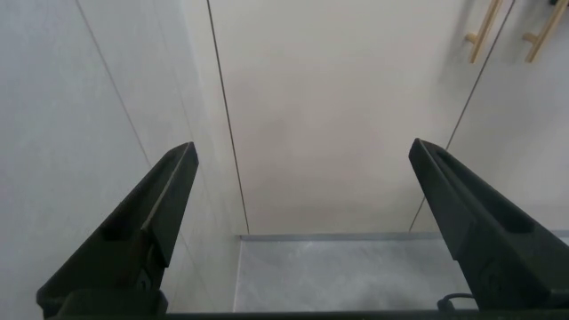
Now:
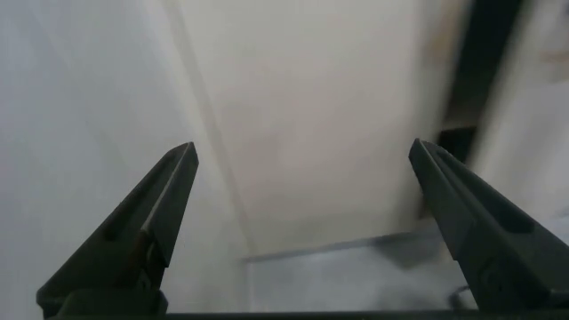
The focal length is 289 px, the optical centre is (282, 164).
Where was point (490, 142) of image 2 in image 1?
[504, 152]
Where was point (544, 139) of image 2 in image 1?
[560, 155]
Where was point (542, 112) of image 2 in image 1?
[564, 127]
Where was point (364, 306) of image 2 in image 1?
[351, 299]
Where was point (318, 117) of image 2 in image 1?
[333, 102]
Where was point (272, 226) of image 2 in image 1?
[269, 208]
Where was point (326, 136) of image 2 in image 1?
[339, 123]
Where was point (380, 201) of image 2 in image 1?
[382, 197]
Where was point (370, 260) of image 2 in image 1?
[363, 255]
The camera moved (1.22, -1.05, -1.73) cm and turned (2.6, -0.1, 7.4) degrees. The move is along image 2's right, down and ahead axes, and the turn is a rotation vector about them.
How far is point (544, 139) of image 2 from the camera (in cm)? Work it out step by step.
Match in image 1: (560, 155)
Lens distortion: too large to triangulate
Estimated depth ≈ 59.3 cm
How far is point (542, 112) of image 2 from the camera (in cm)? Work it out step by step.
Match in image 1: (564, 127)
Lens distortion: too large to triangulate
Estimated depth ≈ 54.8 cm
